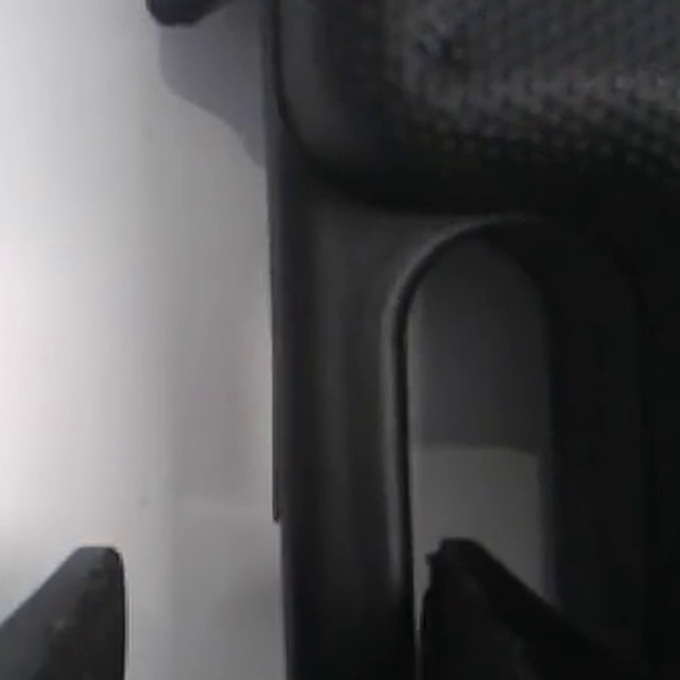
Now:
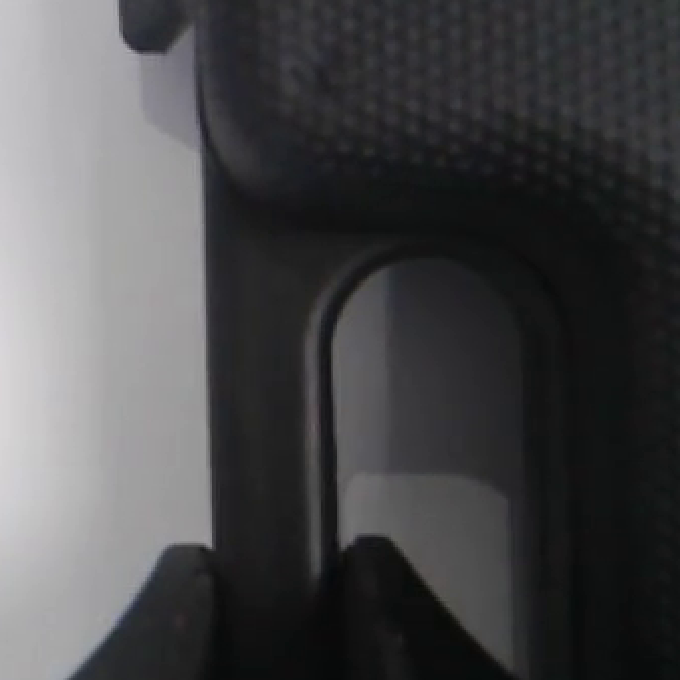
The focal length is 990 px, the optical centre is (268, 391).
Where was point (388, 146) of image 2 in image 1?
moved
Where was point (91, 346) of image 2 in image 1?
out of view
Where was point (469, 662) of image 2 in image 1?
on the gripper
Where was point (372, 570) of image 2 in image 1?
on the gripper
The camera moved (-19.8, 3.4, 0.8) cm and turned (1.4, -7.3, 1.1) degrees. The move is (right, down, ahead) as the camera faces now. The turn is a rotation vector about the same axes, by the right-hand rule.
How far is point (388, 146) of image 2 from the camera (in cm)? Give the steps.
Match in image 1: it moved, so can't triangulate
Depth ≈ 9.1 cm
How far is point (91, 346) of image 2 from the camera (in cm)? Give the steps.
Match in image 1: out of view, so can't triangulate
Depth ≈ 14.8 cm
